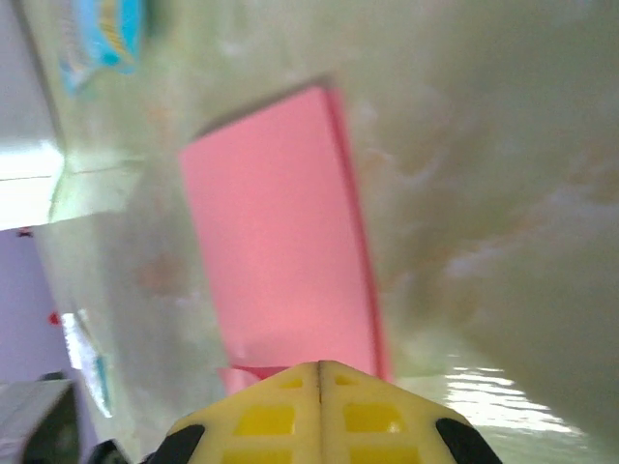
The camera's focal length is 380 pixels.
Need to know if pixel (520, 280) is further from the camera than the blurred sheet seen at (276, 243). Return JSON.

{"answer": false}

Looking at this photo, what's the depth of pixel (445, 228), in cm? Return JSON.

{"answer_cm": 9.0}

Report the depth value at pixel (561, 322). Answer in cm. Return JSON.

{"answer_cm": 7.6}

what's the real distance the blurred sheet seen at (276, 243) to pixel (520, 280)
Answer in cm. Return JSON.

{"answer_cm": 8.3}

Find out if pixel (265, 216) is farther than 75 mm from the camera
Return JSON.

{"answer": true}

